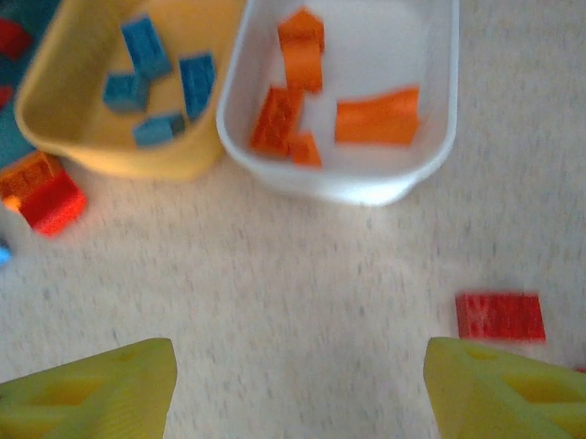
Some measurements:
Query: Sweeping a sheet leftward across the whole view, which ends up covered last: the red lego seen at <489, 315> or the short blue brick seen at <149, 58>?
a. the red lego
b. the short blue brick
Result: b.
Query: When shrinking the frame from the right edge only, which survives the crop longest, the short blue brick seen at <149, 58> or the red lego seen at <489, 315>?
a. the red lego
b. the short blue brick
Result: b.
